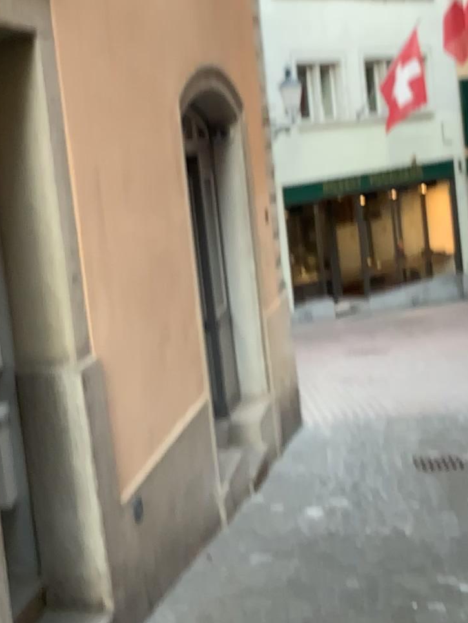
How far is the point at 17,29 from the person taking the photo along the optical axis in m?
3.89

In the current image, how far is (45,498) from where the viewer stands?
175 inches

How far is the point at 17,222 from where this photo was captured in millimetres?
4277

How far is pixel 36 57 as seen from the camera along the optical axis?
4111mm

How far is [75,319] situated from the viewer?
4.33 m
